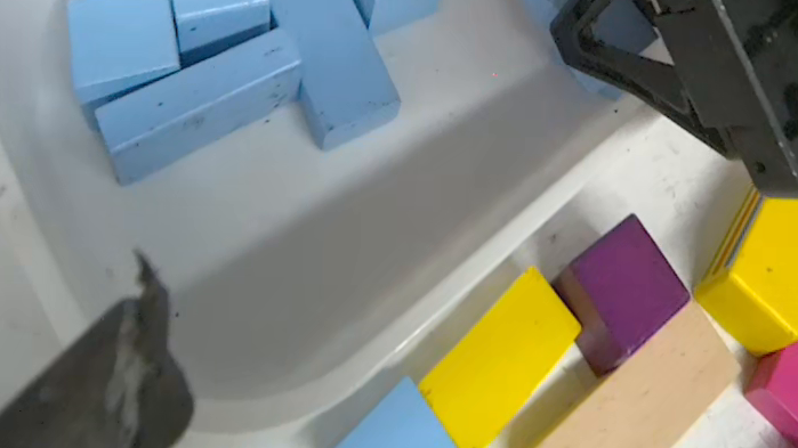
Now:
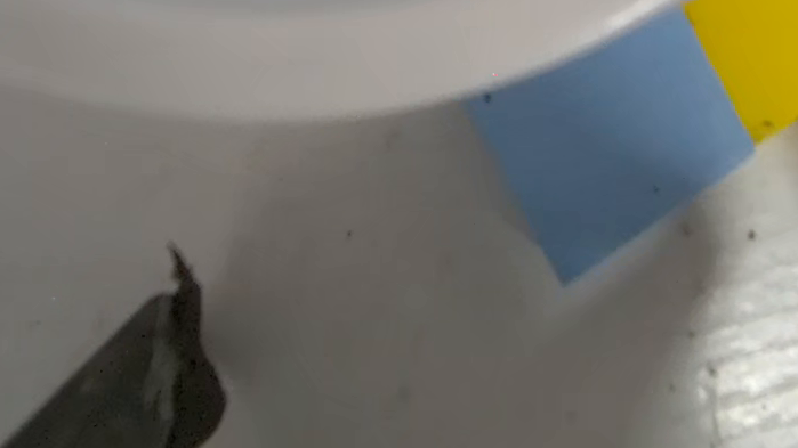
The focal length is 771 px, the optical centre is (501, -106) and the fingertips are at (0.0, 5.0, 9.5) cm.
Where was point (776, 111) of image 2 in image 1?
[476, 440]
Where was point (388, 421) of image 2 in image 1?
out of view
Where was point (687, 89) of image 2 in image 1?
[428, 435]
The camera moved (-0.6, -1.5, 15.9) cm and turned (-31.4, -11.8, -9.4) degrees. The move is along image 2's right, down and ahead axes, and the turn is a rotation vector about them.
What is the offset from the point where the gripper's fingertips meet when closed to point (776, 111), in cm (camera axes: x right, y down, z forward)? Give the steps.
Same point in image 1: (476, 440)
Lens distortion: small
Corrected for the turn = (476, 440) rotated by (31.4, 11.8, 9.4) degrees = (587, -49)
Disparity in x = 587 - 776 = -189 px
Pixels from centre = 587 - 501 = 86 px
Depth = (focal length * move right - pixels from centre * move ahead) / disparity = (771 * (-0.6) - 86 * 15.9) / (-189) = (-462.6 - 1367.4) / (-189) = -1830 / (-189) = 9.7 cm
Right of the camera = (x - centre x) * depth / focal length = (776 - 501) * 9.7 / 771 = 3.5 cm
Down from the camera = (y - centre y) * depth / focal length = (111 - (-106)) * 9.7 / 771 = 2.7 cm
From the fingertips = (right, down, depth) - fingertips = (3.5, 2.7, 9.7) - (0.0, 5.0, 9.5) = (3.5, -2.3, 0.2) cm
Between the fingers? no
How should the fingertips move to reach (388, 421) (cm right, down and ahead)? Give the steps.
Same point in image 1: out of view, so can't triangulate
Estimated depth ~ 10.5 cm
Right of the camera ~ -1.5 cm
Down from the camera ~ 6.7 cm
From the fingertips = (right, down, depth) - fingertips = (-1.5, 6.7, 10.5) - (0.0, 5.0, 9.5) = (-1.5, 1.7, 1.0) cm
Between the fingers? no
